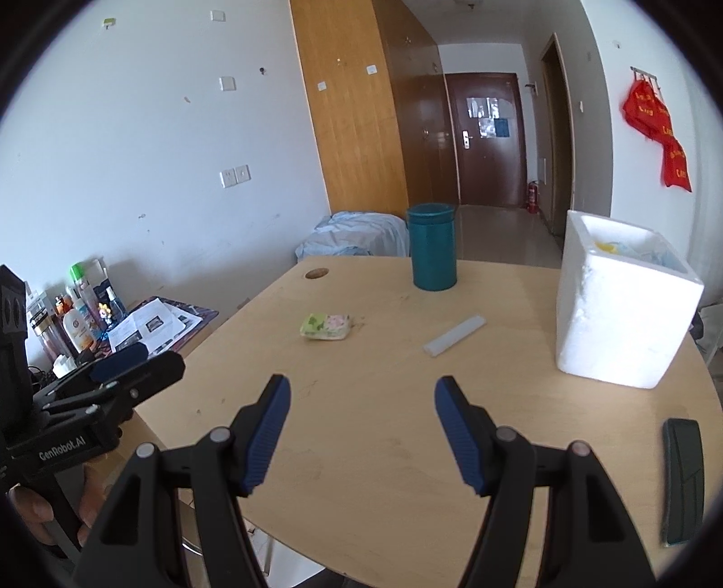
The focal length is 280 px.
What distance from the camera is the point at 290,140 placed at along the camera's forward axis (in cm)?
139.2

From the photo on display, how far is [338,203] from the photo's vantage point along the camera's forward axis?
71.68 inches

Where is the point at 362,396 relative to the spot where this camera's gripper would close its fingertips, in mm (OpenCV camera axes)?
(-2, 68, 184)

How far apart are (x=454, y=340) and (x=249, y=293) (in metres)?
1.195

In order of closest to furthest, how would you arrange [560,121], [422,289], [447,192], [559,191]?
[422,289]
[560,121]
[559,191]
[447,192]

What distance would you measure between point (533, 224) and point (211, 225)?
3.249 meters

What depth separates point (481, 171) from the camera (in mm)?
3272

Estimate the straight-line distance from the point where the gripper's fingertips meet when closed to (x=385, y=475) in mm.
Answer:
155

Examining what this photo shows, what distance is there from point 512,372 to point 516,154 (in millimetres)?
3880

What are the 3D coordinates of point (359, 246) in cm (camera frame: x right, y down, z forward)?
(-1.4, -31.2, 140.1)

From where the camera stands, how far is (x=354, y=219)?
66.76 inches

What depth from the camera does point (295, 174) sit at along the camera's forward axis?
1492mm

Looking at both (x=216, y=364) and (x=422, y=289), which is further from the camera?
(x=422, y=289)

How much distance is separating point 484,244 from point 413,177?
1.143m

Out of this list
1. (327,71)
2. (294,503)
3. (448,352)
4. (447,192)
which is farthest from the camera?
(447,192)

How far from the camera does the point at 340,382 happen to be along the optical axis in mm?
339

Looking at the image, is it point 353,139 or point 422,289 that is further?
point 353,139

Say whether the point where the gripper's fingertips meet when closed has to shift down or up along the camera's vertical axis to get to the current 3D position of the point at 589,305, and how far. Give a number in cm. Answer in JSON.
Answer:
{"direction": "up", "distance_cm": 3.9}

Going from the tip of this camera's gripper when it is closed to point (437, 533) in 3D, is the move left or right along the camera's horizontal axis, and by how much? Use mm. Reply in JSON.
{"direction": "right", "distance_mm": 61}

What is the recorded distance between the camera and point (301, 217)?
5.284 feet

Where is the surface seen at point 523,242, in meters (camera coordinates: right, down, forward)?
(1.577, -0.634, 2.345)

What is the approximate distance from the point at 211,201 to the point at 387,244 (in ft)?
3.161

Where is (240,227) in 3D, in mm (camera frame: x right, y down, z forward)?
(-593, -385, 1212)

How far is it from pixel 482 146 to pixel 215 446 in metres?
4.101

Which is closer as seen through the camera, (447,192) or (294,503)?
(294,503)

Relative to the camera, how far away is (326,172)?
171.4 cm

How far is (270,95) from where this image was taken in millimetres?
1161
